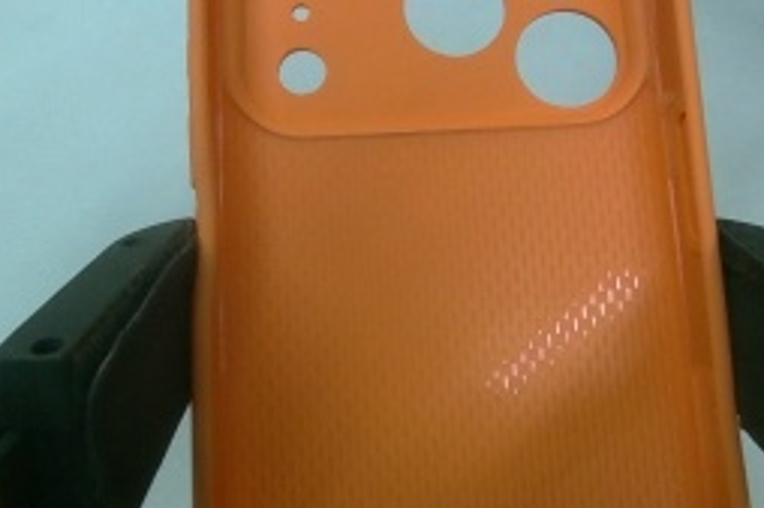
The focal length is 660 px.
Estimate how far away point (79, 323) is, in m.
0.065
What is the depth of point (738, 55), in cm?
23.6
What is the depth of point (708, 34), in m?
0.244
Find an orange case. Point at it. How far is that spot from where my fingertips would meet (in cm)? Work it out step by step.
Where the fingertips would meet: pixel (444, 260), depth ~ 11.4 cm
Orange case: pixel (464, 419), depth ~ 8.8 cm
Ahead = object depth - fingertip depth = 8.8 - 11.4 = -2.6 cm
Right of the fingertips ~ 0.1 cm
Down from the fingertips ~ 2.0 cm
Straight-line distance = sqrt(ahead**2 + right**2 + down**2) = sqrt((-2.6)**2 + 0.1**2 + 2.0**2) = 3.3 cm
